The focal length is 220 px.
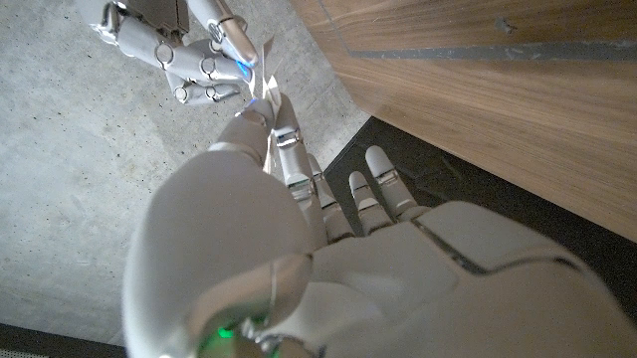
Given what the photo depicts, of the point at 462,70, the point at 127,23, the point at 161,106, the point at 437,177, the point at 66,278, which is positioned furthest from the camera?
the point at 66,278

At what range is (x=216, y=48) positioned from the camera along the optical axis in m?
0.164

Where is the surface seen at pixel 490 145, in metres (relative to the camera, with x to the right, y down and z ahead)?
(0.309, -0.063, 0.388)

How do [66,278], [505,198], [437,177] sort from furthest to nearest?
1. [66,278]
2. [437,177]
3. [505,198]

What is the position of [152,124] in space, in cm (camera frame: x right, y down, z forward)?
(-53.1, -18.3, 73.1)

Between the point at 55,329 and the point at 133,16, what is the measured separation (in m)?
1.380

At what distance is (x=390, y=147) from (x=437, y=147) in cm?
15.5

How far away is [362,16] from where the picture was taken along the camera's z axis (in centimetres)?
42.5

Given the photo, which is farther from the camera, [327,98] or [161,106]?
[327,98]

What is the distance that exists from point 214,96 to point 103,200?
0.874m

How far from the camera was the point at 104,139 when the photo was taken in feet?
2.327

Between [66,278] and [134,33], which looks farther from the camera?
[66,278]

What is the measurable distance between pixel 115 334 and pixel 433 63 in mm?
1534

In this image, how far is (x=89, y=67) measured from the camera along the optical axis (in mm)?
632

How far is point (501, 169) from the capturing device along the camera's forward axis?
1.352 feet

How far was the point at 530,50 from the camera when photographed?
0.746 feet

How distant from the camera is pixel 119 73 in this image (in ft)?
2.147

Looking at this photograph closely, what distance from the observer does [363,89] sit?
0.701m

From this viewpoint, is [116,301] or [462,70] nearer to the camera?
[462,70]

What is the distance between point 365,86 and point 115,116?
780 millimetres

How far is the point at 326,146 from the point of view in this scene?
37.20 inches

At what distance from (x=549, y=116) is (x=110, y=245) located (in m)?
1.249

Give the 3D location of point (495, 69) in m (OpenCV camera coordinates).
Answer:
(0.225, -0.132, 0.275)
